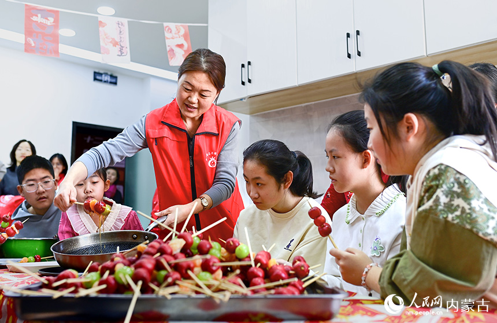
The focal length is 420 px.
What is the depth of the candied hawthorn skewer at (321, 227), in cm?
119.5
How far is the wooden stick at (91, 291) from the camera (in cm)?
66.7
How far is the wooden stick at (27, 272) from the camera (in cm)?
78.2
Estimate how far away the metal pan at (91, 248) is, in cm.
128.8
